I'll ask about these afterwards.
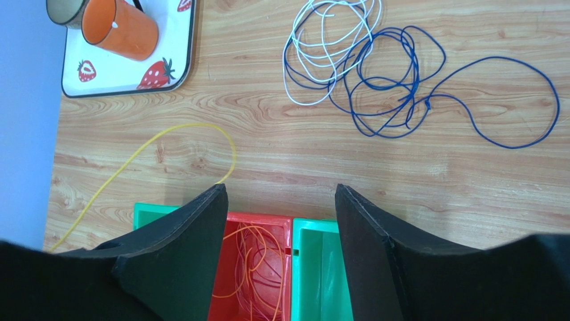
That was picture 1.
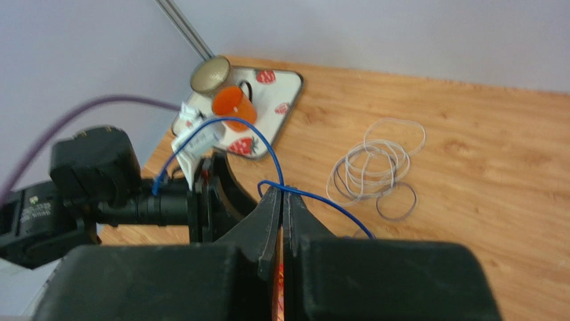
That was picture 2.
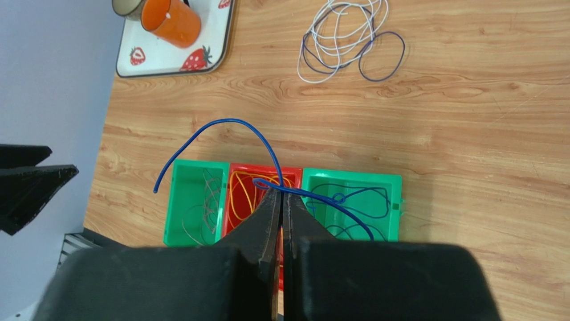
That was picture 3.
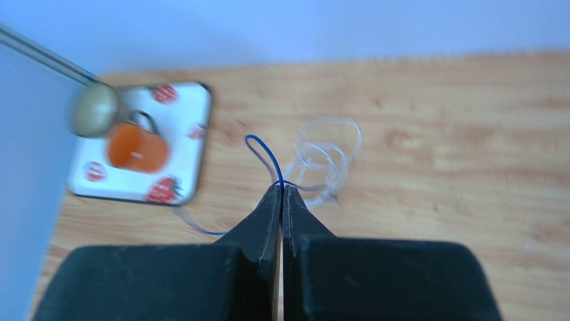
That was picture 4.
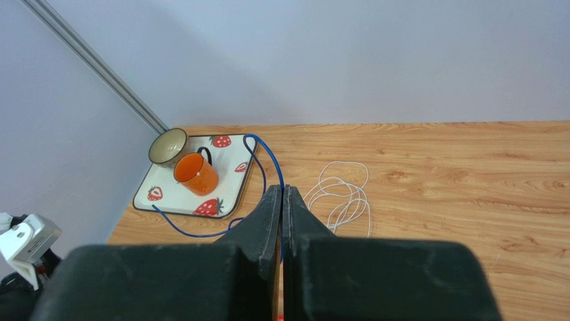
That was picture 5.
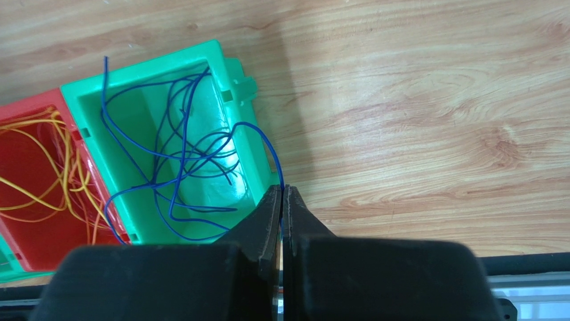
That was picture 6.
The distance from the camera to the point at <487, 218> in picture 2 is forty-six centimetres.
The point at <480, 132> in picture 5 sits sixty-two centimetres from the camera.
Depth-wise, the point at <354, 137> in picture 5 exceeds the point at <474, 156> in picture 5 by thirteen centimetres.
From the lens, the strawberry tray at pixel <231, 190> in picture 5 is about seventy-five centimetres away.
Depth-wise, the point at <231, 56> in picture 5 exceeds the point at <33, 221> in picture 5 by thirty-five centimetres.
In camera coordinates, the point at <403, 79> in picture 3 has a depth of forty-one centimetres.
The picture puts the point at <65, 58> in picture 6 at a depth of twenty-eight centimetres.
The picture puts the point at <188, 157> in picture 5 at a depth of seventy-five centimetres.
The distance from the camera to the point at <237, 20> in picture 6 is twenty-four centimetres.
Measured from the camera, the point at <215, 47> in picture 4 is fifty-six centimetres away.
